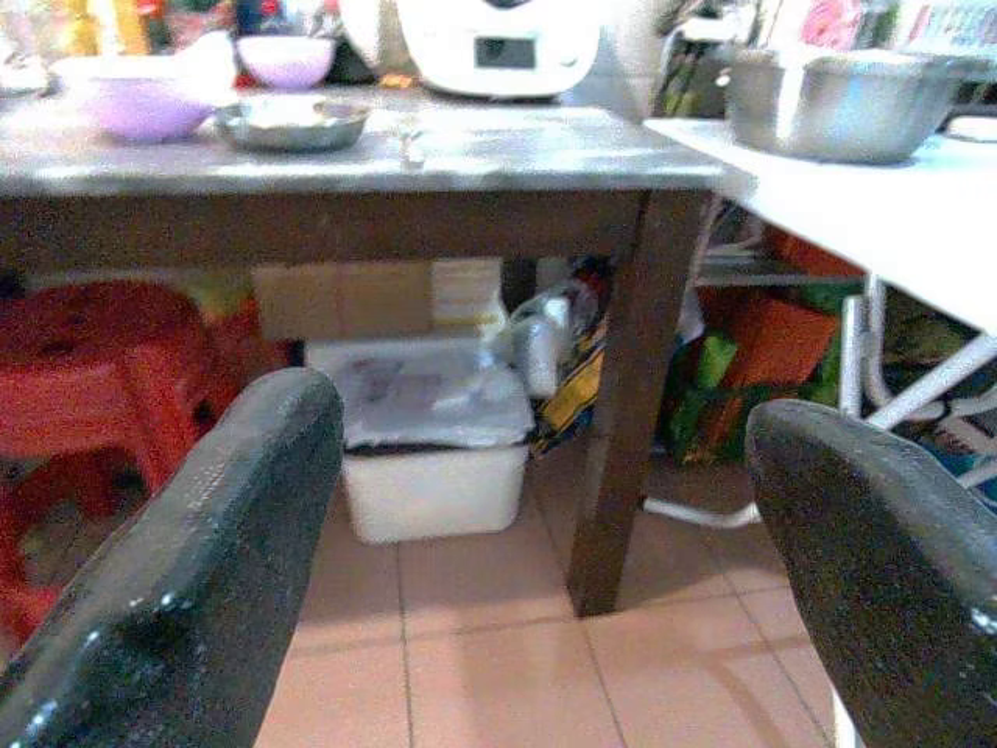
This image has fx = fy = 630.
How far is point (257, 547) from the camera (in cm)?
6.8
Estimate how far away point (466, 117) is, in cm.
82.2
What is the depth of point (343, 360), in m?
1.16
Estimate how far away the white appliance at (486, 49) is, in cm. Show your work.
Physical size ≈ 27.4 cm
Opposite edges: (408, 49), (597, 49)
Apparent size = 597 - 408 = 189 px
Depth = focal length * physical size / apparent size = 630 * 27.4 / 189 = 91.3 cm
